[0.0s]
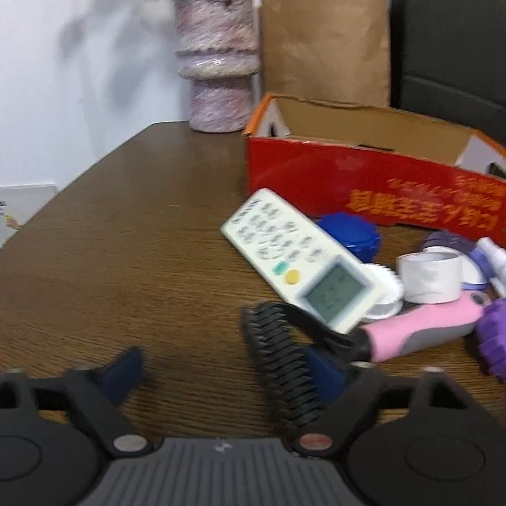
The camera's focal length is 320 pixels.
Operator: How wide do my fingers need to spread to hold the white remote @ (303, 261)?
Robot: 0.050 metres
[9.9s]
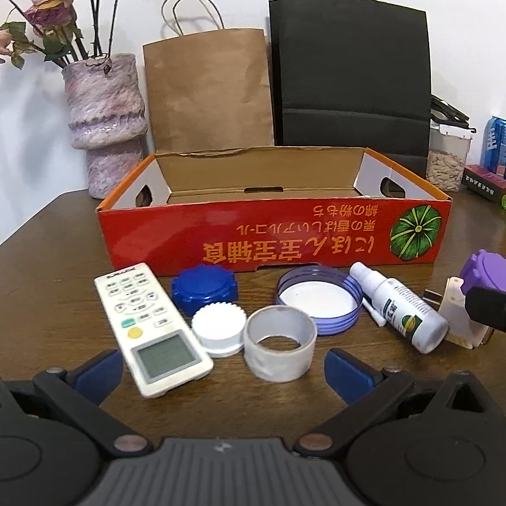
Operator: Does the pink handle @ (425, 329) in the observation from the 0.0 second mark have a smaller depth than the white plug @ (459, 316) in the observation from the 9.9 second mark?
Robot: yes
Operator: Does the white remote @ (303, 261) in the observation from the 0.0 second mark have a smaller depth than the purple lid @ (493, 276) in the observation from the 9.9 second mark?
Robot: no
